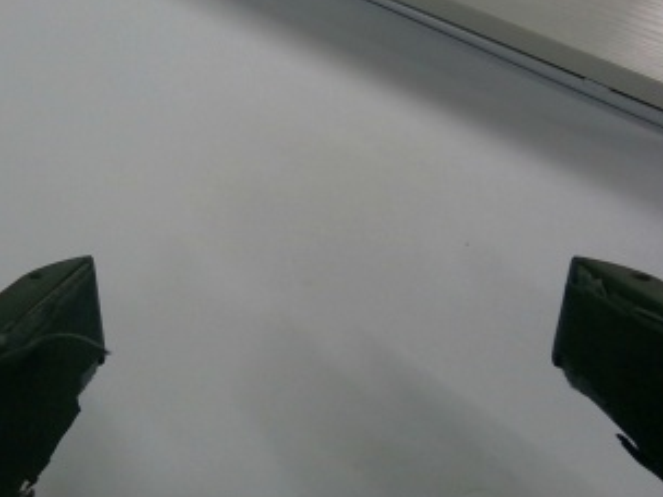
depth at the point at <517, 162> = 7.2 inches
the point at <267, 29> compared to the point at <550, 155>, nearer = the point at <550, 155>
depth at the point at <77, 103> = 7.4 inches
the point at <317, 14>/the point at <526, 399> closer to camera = the point at <526, 399>
